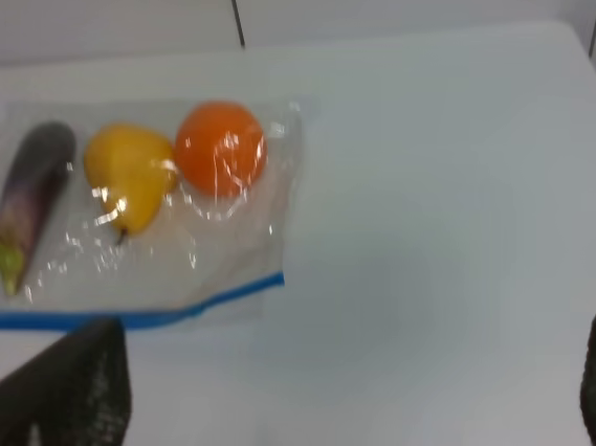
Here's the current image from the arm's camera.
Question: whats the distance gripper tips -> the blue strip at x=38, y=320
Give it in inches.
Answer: 15.1 inches

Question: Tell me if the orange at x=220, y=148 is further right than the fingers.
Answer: no

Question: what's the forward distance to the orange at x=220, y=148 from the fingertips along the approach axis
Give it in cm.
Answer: 38.0 centimeters

